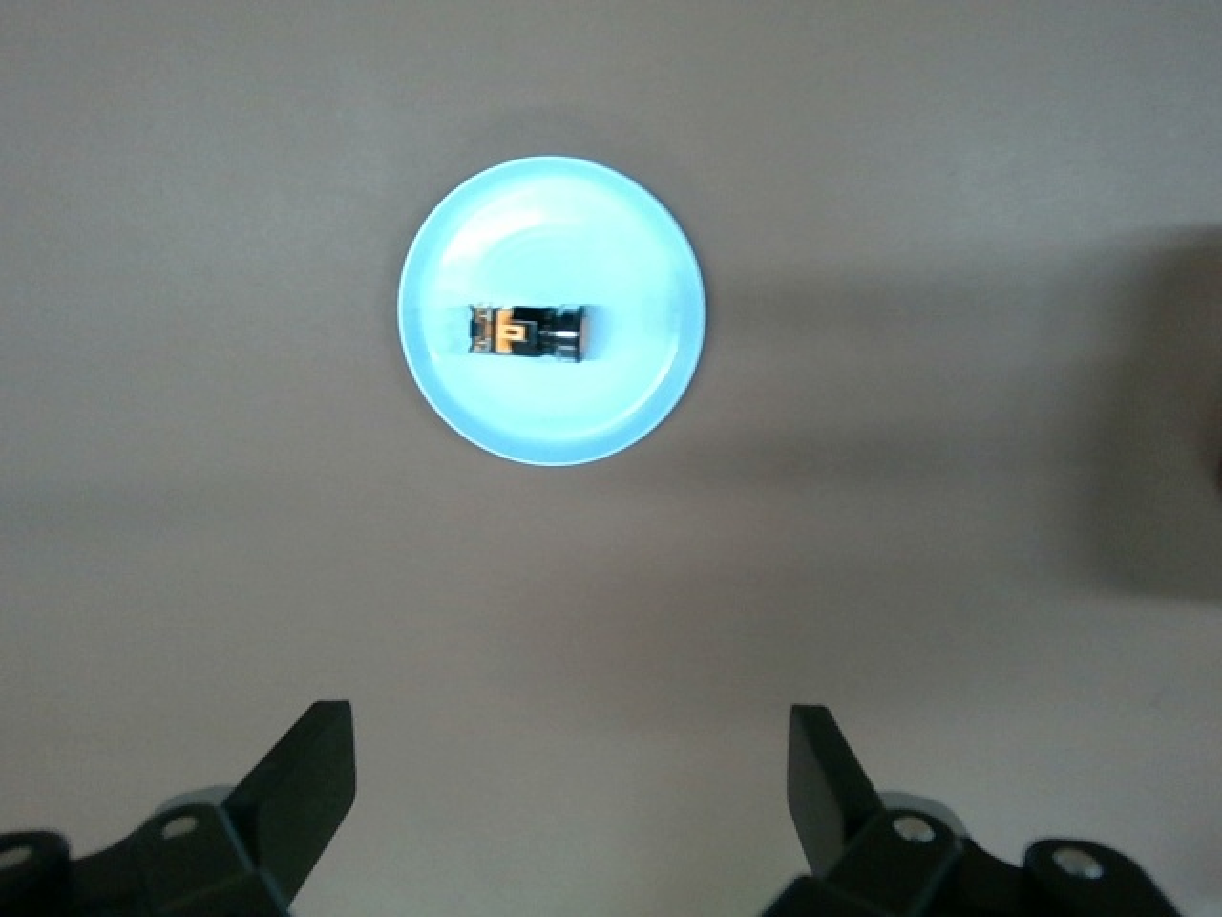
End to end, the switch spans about 7 cm.
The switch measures 3 cm across.
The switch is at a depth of 43 cm.
